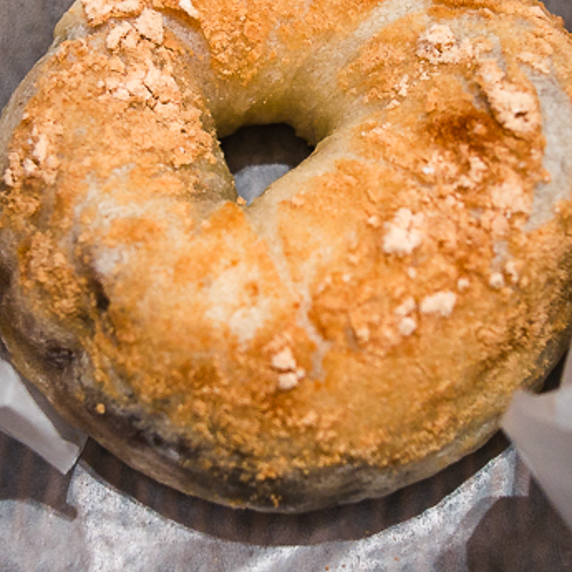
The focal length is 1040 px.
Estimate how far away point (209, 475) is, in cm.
15.1
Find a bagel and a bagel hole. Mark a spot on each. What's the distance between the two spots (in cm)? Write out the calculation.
Bagel: at (327, 246), depth ≈ 14.7 cm
Bagel hole: at (262, 156), depth ≈ 19.2 cm
Gap in the image plane ≈ 1.9 cm
Depth gap = 19.2 - 14.7 = 4.5 cm
Straight-line distance = √(gap in the image plane² + depth gap²) = √(1.9² + 4.5²) = 4.9 cm
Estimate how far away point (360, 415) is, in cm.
14.6
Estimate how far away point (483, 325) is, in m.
0.148
